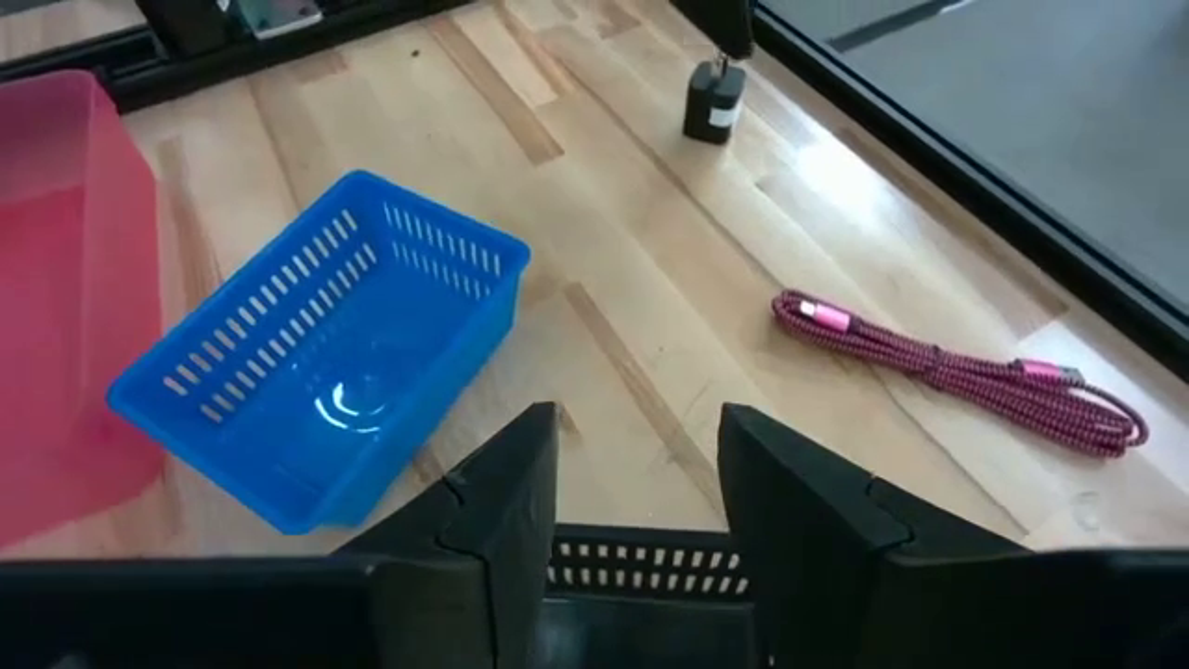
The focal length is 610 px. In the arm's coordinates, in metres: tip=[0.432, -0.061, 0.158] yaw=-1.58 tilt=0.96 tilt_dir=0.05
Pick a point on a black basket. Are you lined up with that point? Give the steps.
Black basket: at (651, 588)
Where the gripper would land if lowered straight down: (647, 601)
Error right in the picture ≈ 0.002 m
Error up in the picture ≈ 0.004 m
Picture right, in the arm's axes = (cos(yaw), sin(yaw)) = (cos(-1.58), sin(-1.58)) = (-0.009, -1.000)
Picture up, in the arm's axes = (-sin(yaw), cos(yaw)) = (1.000, -0.009)
Move = error right × picture right + error up × picture up = 0.002 × (-0.009, -1.000) + 0.004 × (1.000, -0.009) = (0.004, -0.002) m
Goal = tip + move = (0.432, -0.061) + (0.004, -0.002) = (0.436, -0.063) m
Distance to move = √(0.004² + (-0.002)²) = 0.004 m
Lined up (within 0.02 m)? 0.004 < 0.02, so yes
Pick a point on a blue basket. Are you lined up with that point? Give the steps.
Blue basket: at (294, 391)
Where the gripper would land if lowered straight down: (647, 601)
Error right in the picture ≈ -0.173 m
Error up in the picture ≈ 0.098 m
Picture right, in the arm's axes = (cos(yaw), sin(yaw)) = (cos(-1.58), sin(-1.58)) = (-0.009, -1.000)
Picture up, in the arm's axes = (-sin(yaw), cos(yaw)) = (1.000, -0.009)
Move = error right × picture right + error up × picture up = -0.173 × (-0.009, -1.000) + 0.098 × (1.000, -0.009) = (0.100, 0.172) m
Goal = tip + move = (0.432, -0.061) + (0.100, 0.172) = (0.532, 0.111) m
Distance to move = √(0.100² + 0.172²) = 0.199 m
Lined up (within 0.02 m)? 0.199 ≥ 0.02, so no
